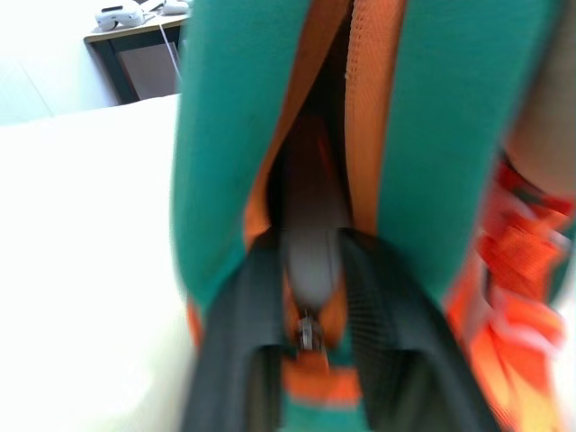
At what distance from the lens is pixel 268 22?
0.06 meters

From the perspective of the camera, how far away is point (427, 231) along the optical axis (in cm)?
8.5

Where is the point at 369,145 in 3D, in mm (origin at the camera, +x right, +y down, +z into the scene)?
(19, -16, 81)

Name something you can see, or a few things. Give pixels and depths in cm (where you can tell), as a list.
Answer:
- zip puller (309, 331): 9.3 cm
- white box (310, 266)

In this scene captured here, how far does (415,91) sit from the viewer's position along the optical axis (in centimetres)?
6.9

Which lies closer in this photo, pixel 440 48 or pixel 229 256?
pixel 440 48

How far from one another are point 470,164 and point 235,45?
53mm

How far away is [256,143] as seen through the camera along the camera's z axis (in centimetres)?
7.7

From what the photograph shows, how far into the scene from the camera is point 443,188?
0.256 feet

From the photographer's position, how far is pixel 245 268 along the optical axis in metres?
0.07

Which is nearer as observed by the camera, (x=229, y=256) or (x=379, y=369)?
(x=379, y=369)

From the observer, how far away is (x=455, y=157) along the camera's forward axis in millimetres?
73

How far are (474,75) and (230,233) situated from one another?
0.201 feet

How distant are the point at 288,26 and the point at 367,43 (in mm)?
17

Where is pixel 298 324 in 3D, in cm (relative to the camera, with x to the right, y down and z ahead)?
(0.3, 3.0, 9.8)

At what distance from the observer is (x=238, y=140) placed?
7.6cm

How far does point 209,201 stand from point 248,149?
0.051 ft
